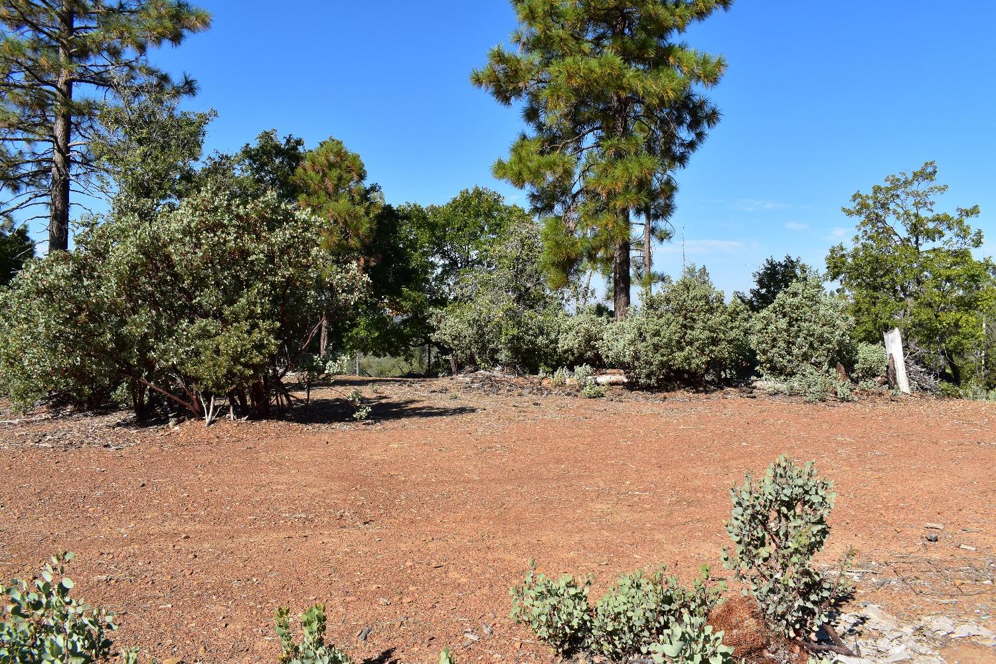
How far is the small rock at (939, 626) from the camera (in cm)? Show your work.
Endpoints: (921, 621), (956, 629)
True span ≈ 16.6 cm
Span in the image = √((956 − 921)² + (629 − 621)²) = 36 px
Focal length ≈ 630 px
Distance = focal length × true span ÷ span in the image = 630 × 16.6 ÷ 36 = 290.5 cm
